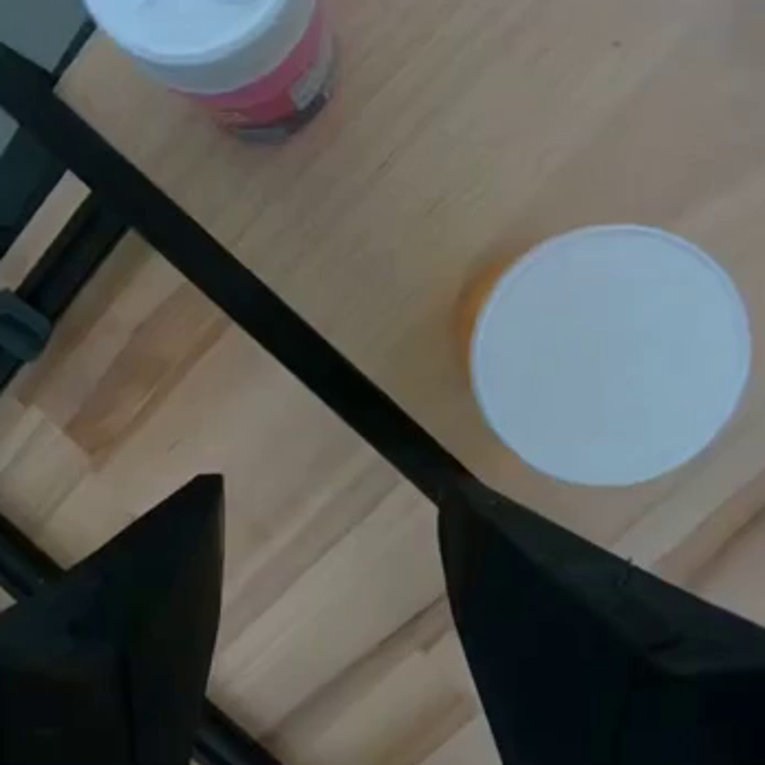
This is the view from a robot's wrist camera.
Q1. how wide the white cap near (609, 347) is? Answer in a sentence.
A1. I'd estimate 0.046 meters.

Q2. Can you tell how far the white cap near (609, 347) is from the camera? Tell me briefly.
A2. About 0.120 meters.

